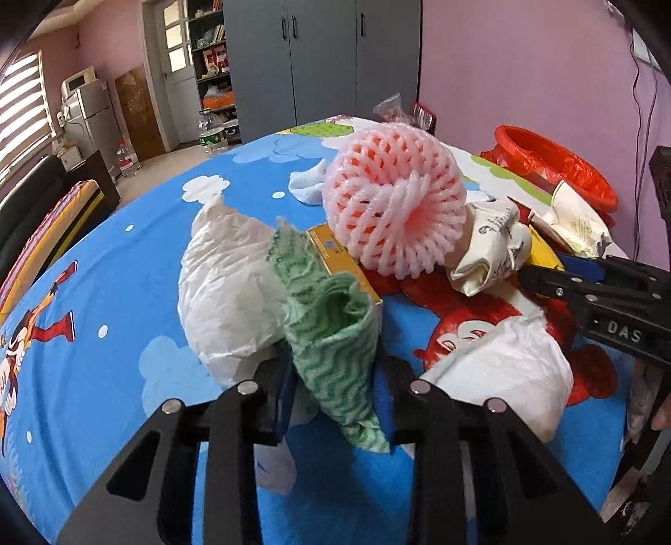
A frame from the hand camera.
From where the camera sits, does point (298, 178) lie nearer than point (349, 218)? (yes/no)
No.
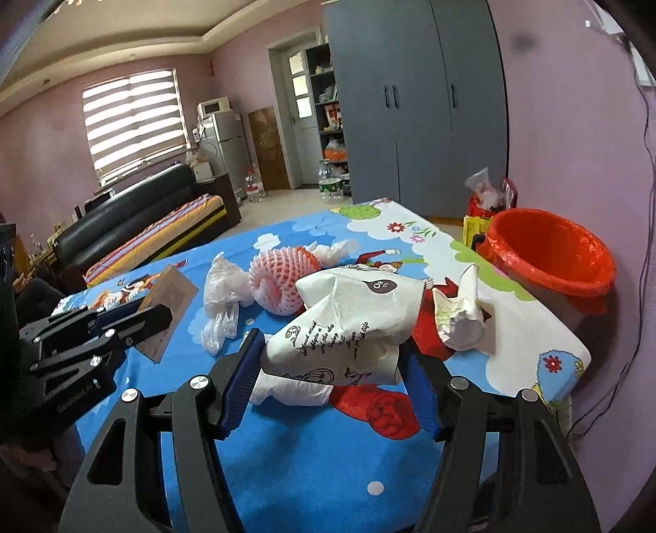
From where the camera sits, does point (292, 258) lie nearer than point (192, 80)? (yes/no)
Yes.
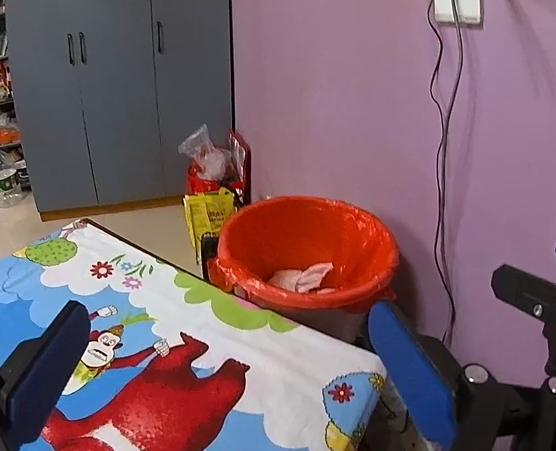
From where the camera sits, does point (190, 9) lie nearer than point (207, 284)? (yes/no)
No.
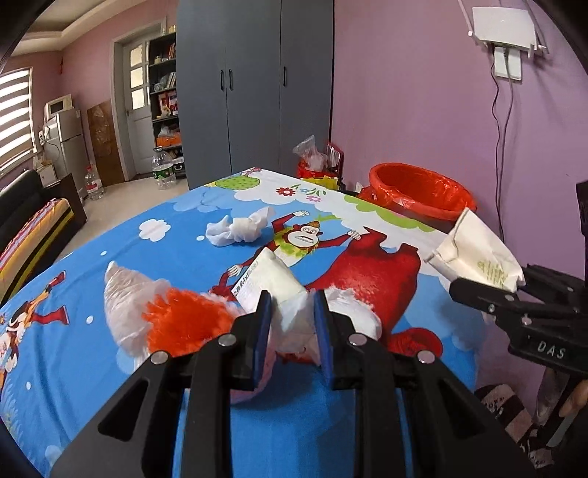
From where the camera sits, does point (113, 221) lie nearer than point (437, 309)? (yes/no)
No.
